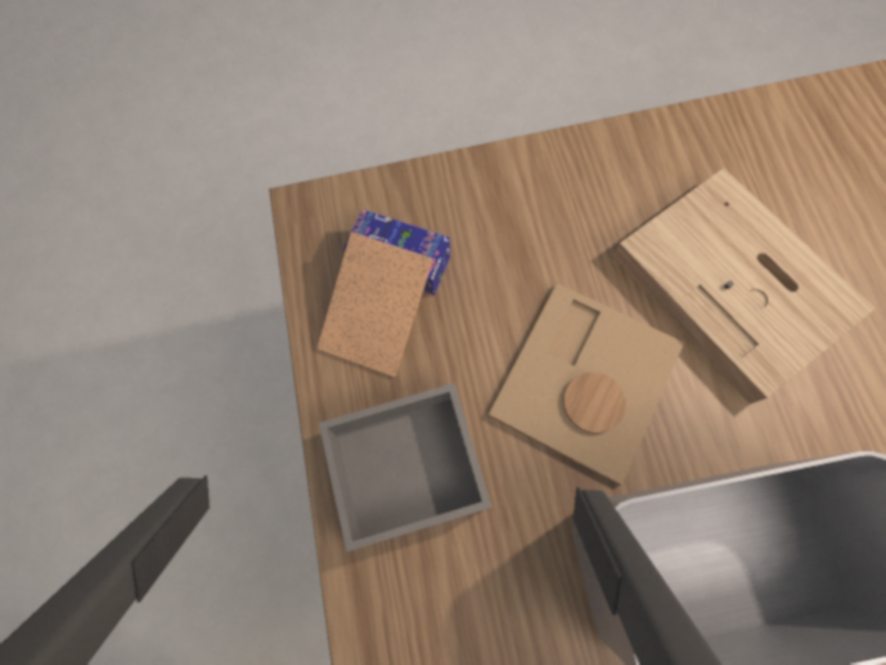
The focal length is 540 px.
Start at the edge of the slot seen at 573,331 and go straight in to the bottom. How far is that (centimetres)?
0.6 cm
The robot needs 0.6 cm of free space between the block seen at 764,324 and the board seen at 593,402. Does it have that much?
yes
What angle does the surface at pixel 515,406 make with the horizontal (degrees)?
0 degrees
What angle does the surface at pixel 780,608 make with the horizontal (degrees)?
0 degrees
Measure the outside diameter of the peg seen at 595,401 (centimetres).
5.2 cm
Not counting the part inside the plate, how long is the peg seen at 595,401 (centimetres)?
0.6 cm
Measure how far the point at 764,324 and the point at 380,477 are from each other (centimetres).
35.6 cm
